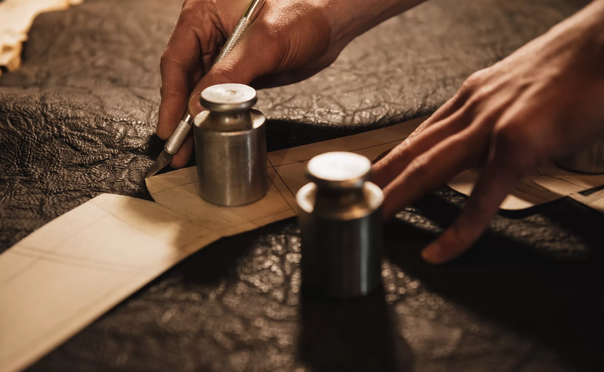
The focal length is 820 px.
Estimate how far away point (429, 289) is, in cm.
39.9
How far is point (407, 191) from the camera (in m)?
0.420
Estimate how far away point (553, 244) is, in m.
0.424
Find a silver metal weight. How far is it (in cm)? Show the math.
Location: (341, 226)
Endpoints: (338, 151), (342, 298)
Size in the image = √((342 - 338)² + (298 - 151)²) = 147 px
True size ≈ 6.8 cm
Depth = focal length × true size / size in the image = 820 × 6.8 / 147 = 37.9 cm
